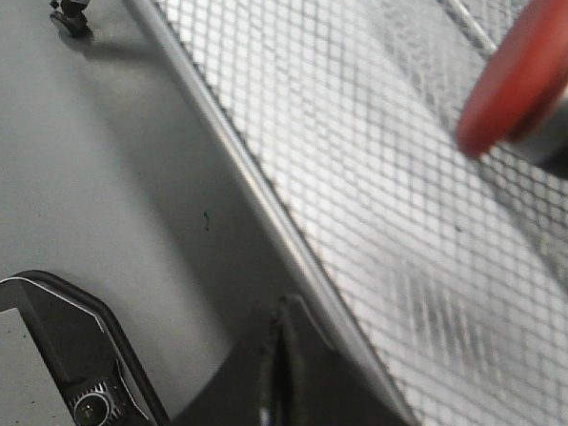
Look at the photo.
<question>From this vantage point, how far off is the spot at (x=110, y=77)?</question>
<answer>Approx. 986mm</answer>
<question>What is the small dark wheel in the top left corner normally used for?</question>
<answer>Letting something roll along the floor</answer>
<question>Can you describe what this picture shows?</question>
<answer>A close, tilted view shows a silvery mesh-like surface with a metal edge above a plain grey floor, with a blurry red object at the upper right and dark equipment parts near the bottom.</answer>
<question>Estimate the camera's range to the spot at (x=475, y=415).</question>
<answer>Approx. 189mm</answer>
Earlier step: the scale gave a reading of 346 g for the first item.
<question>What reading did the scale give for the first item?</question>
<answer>346 g</answer>
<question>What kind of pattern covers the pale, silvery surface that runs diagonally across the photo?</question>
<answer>It has a fine, repeating mesh-like pattern.</answer>
